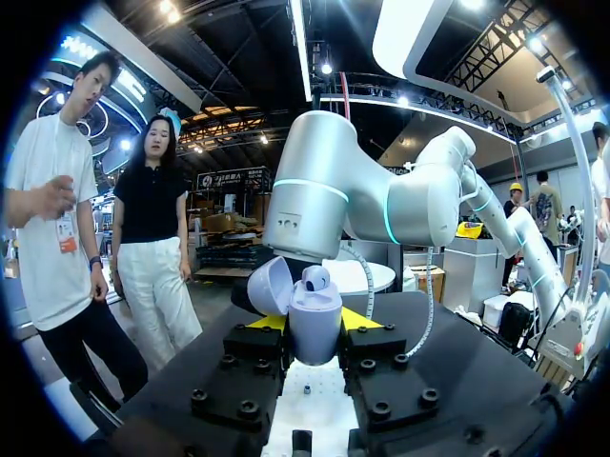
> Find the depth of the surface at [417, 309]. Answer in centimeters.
~52.1 cm
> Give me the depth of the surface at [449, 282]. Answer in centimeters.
~184.5 cm
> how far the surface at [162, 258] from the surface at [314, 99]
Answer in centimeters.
~314.8 cm
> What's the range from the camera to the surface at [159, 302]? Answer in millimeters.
~625 mm
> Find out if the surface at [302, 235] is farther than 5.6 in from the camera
yes
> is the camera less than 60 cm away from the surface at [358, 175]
yes
